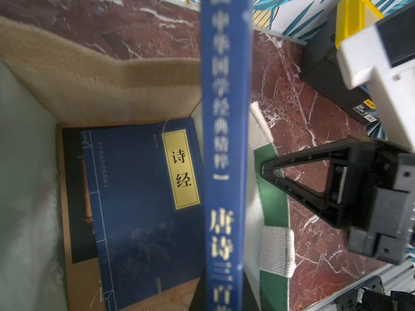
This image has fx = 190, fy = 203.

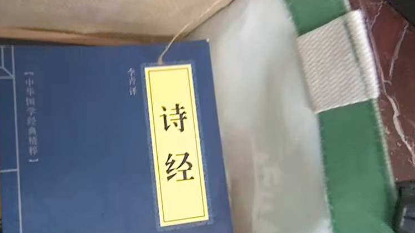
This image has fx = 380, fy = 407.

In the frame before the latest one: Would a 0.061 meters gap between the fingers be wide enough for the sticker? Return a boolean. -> true
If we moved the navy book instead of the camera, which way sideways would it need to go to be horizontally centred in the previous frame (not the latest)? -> right
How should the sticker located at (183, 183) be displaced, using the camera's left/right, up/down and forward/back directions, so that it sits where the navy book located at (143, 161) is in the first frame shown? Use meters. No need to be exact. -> 0.05 meters left, then 0.03 meters up, then 0.01 meters back
